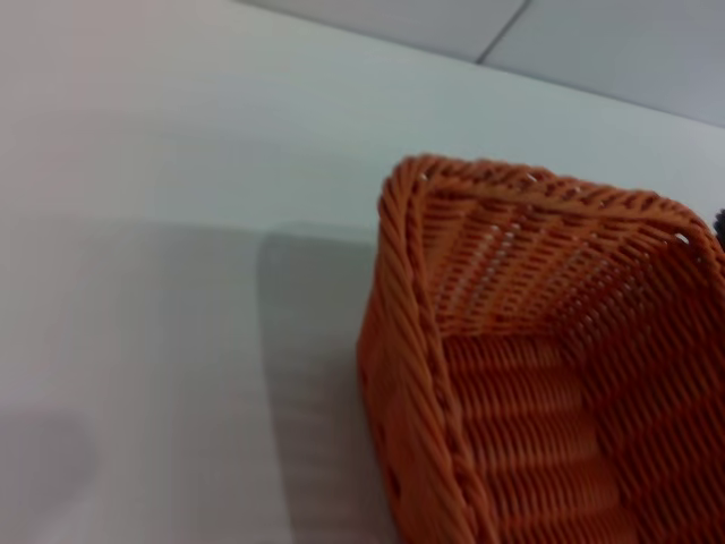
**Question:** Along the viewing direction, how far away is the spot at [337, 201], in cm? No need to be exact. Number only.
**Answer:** 37

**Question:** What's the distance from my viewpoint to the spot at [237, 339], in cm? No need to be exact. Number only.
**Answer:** 29

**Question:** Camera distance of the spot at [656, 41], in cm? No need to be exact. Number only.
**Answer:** 57

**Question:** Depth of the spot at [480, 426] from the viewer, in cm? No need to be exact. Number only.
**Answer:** 32

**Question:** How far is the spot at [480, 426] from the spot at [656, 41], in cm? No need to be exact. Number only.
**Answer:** 41

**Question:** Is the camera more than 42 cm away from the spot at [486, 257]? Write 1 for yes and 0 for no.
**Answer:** 0

